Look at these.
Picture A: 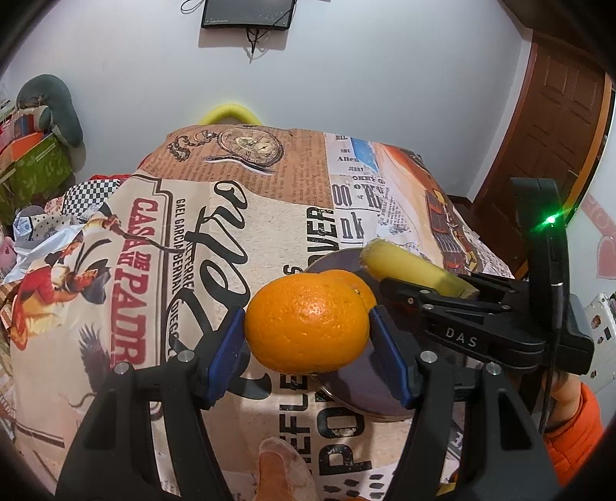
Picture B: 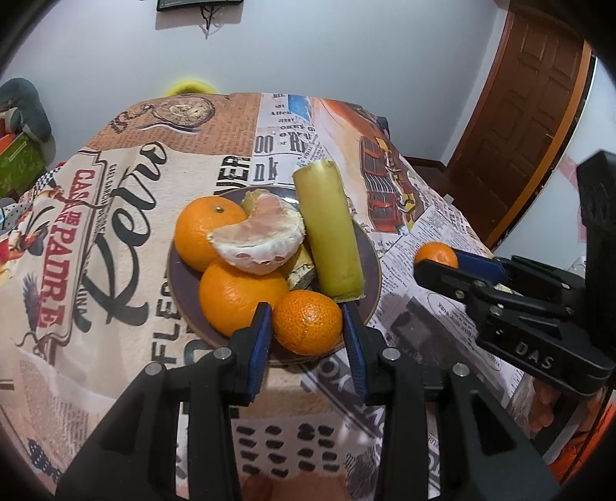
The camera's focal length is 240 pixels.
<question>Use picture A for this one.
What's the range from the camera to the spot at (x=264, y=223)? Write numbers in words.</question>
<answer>two hundred ninety-nine millimetres</answer>
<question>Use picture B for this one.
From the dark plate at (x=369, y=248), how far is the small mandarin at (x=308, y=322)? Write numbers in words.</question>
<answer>one hundred forty-nine millimetres</answer>
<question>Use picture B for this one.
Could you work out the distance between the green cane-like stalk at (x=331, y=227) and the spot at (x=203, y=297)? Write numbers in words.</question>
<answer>one hundred millimetres</answer>
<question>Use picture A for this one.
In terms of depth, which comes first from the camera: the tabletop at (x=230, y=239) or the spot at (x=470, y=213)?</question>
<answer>the tabletop at (x=230, y=239)</answer>
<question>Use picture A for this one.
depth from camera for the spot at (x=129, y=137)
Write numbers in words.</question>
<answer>eight hundred sixty-four millimetres</answer>
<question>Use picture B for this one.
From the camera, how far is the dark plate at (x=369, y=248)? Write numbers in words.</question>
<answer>two hundred thirty-four millimetres</answer>
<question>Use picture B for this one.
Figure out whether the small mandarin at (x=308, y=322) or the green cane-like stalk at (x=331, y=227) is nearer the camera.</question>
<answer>the small mandarin</answer>
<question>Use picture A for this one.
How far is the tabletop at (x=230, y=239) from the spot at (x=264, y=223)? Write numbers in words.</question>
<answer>fifty-six millimetres</answer>
